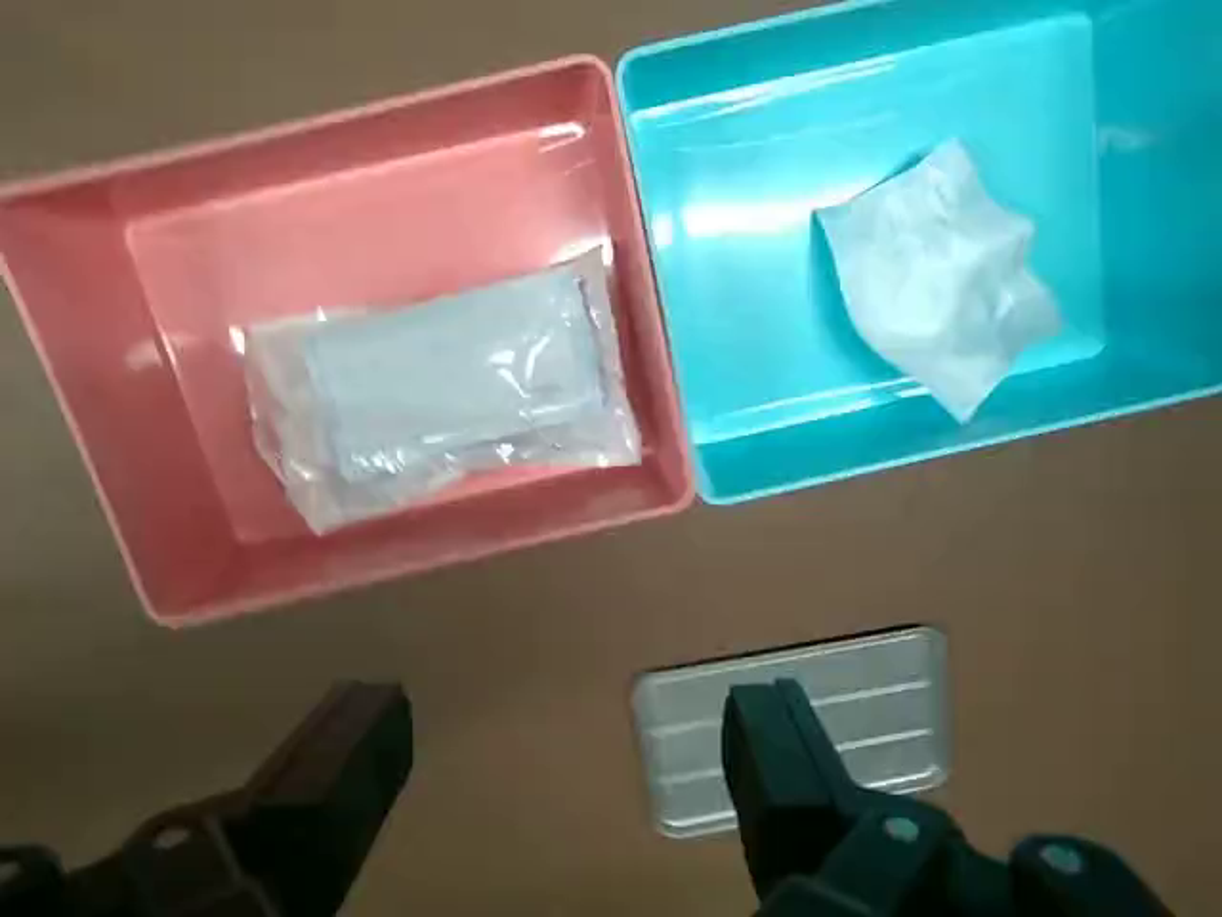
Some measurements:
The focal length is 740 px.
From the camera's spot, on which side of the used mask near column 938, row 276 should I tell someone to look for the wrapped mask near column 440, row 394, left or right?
left

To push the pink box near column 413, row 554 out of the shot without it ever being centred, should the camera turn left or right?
right

